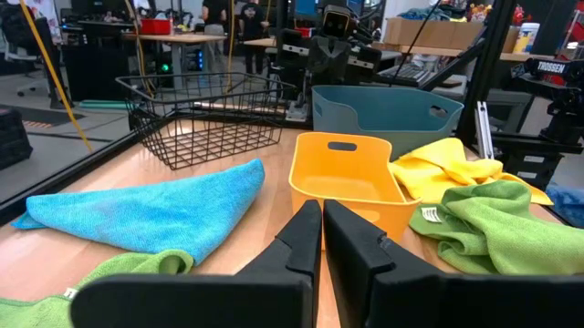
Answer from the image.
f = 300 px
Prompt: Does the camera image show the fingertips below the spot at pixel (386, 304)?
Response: No.

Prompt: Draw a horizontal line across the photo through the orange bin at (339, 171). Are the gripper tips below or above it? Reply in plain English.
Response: In the photo, the gripper tips are below the orange bin at (339, 171).

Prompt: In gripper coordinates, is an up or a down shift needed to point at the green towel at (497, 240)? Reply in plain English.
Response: To aim directly at the green towel at (497, 240), the end effector must shift, in its own frame, down.

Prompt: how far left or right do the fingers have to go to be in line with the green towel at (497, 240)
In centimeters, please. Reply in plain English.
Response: Measured sideways from the fingers, the position of the green towel at (497, 240) is 20.0 cm to the right.

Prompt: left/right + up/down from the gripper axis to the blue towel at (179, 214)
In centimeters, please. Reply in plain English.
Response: To center the blue towel at (179, 214) on the tool axis, the gripper moves 15.1 cm to the left and 12.2 cm down.

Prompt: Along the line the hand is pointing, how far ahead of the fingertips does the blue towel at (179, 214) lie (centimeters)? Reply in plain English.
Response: The blue towel at (179, 214) lies ahead of the gripper tips, along the gripper axis, by 22.1 cm.

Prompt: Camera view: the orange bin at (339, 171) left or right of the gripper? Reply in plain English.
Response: Aligning the TCP with the orange bin requires a shift to the right.

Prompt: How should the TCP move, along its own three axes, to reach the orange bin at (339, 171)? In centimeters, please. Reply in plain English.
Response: The TCP reaches the orange bin at (339, 171) after a tool-frame translation of 6.5 cm to the right, 12.1 cm down and 36.7 cm forward.

